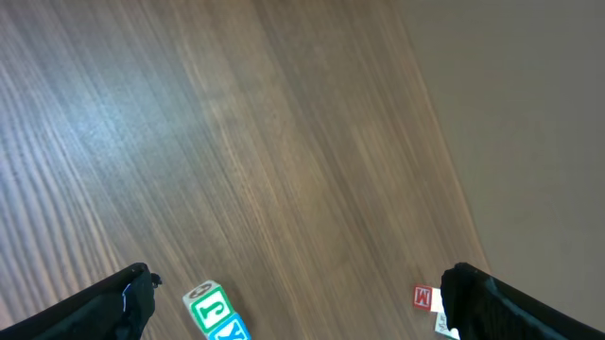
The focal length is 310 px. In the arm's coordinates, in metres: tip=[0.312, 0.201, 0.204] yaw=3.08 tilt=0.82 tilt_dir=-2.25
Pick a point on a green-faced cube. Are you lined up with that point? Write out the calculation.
Green-faced cube: at (206, 302)
Where the gripper would land if lowered straight down: (173, 243)
Error right in the image ≈ 0.024 m
Error up in the image ≈ -0.048 m
Image right, in the arm's axes = (cos(yaw), sin(yaw)) = (cos(3.08), sin(3.08)) = (-0.998, 0.062)
Image up, in the arm's axes = (-sin(yaw), cos(yaw)) = (-0.062, -0.998)
Move = error right × image right + error up × image up = 0.024 × (-0.998, 0.062) + (-0.048) × (-0.062, -0.998) = (-0.021, 0.049) m
Goal = tip + move = (0.312, 0.201) + (-0.021, 0.049) = (0.291, 0.250) m
Length of the move = √((-0.021)² + 0.049²) = 0.053 m
Lined up (within 0.02 m)? 0.053 ≥ 0.02, so no
